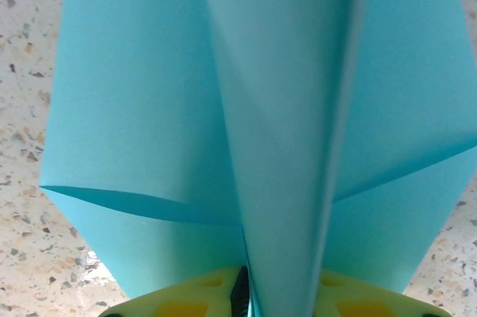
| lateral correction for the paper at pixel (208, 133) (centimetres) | left: 1.5 |
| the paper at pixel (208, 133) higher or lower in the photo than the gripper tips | higher |
